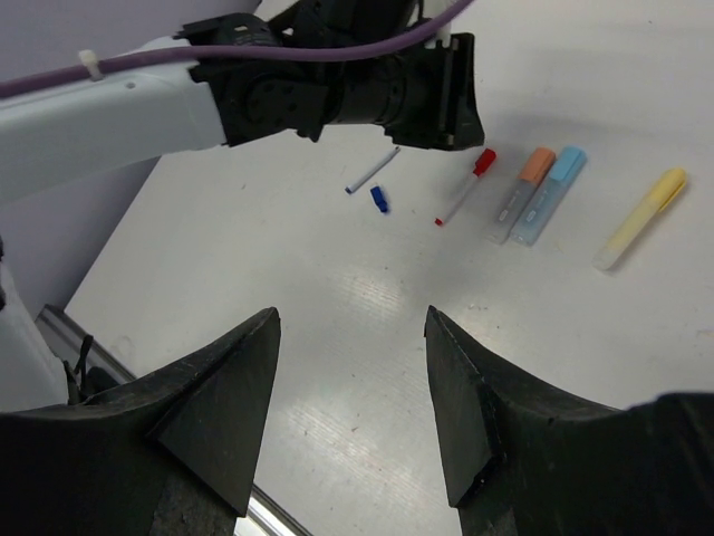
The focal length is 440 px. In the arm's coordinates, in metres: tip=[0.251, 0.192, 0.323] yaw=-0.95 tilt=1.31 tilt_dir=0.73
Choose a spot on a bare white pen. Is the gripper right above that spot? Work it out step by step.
Bare white pen: at (372, 171)
Going straight down, the gripper lands at: (497, 409)
Gap right in the image: about -0.123 m
Gap up in the image: about 0.299 m
Image right, in the arm's axes = (cos(yaw), sin(yaw)) = (cos(-0.95), sin(-0.95)) = (0.582, -0.813)
Image up, in the arm's axes = (-sin(yaw), cos(yaw)) = (0.813, 0.582)
Move = gap right * image right + gap up * image up = -0.123 * (0.582, -0.813) + 0.299 * (0.813, 0.582) = (0.172, 0.274) m
New position = tip + move = (0.251, 0.192) + (0.172, 0.274) = (0.423, 0.466) m
Distance to move = sqrt(0.172^2 + 0.274^2) = 0.324 m
Lined up (within 0.02 m)? 0.324 >= 0.02, so no
